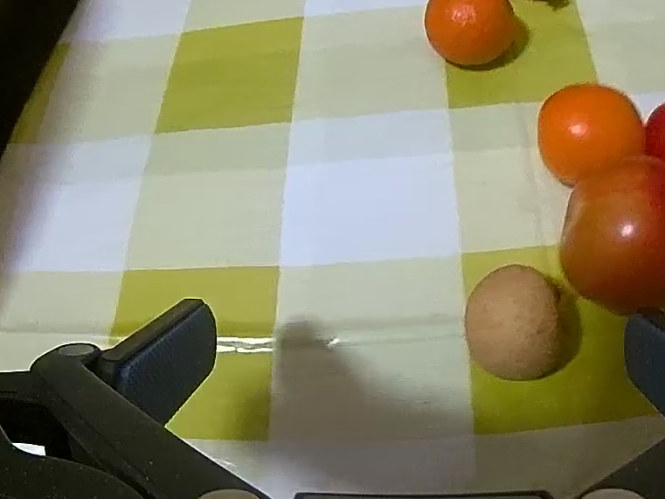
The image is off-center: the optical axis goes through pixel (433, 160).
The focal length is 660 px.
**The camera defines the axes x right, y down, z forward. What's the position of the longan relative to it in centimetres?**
(2.2, 4.2, 15.8)

